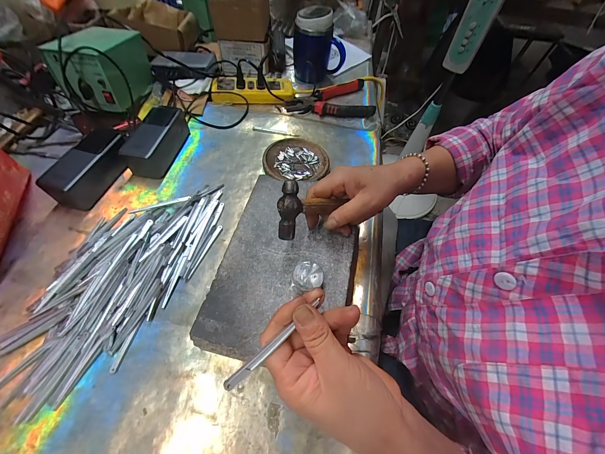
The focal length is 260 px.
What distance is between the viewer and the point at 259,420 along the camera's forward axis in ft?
0.919

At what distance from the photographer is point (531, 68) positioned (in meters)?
1.520

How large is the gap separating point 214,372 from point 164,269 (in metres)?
0.145

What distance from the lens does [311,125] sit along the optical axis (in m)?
0.537

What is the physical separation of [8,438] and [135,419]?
11.7 cm

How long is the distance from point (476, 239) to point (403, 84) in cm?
143.0

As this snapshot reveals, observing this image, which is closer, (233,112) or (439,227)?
(439,227)

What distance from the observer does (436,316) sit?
0.882 feet

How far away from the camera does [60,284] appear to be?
1.088ft

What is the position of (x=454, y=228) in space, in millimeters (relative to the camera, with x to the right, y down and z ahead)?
(162, 2, 278)

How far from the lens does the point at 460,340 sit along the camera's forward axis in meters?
0.229

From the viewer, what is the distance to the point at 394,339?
42.4 cm

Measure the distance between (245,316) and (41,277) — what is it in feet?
0.931

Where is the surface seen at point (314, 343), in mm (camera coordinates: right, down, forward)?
(9, 87, 194)

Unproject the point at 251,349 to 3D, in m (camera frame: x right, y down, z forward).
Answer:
(-0.051, 0.124, 0.264)

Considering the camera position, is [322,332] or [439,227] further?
[439,227]

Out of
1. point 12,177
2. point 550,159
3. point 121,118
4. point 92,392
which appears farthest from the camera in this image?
point 121,118

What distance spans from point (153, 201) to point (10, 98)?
1.168ft

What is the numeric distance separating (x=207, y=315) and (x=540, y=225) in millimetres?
312

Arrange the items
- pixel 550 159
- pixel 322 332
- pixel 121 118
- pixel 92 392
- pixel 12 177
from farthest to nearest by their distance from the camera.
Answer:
pixel 121 118
pixel 12 177
pixel 92 392
pixel 550 159
pixel 322 332

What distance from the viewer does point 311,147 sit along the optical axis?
0.488 metres

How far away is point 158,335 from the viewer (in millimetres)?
315

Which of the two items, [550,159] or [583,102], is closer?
[583,102]
